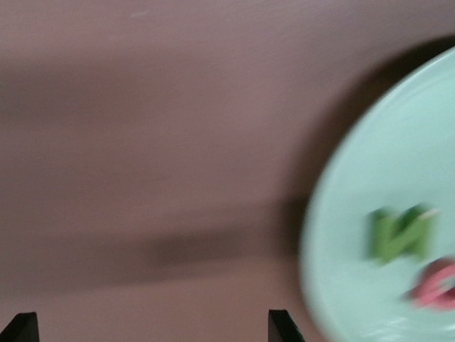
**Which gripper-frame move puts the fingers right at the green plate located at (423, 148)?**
136mm right, 69mm up and 41mm forward.

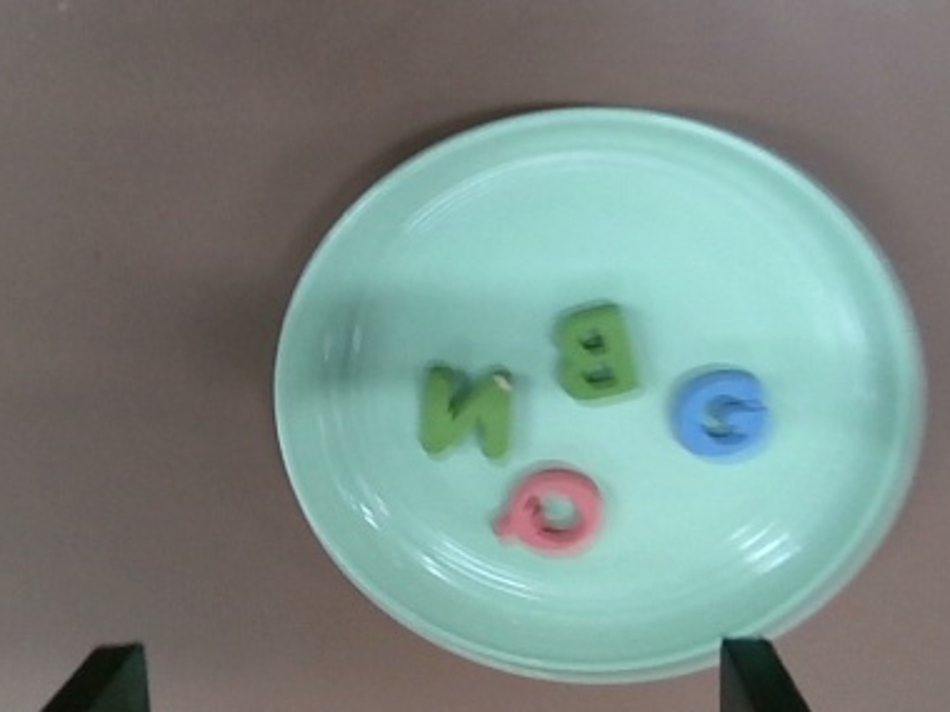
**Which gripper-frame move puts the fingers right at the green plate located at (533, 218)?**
23mm right, 70mm up and 145mm forward.

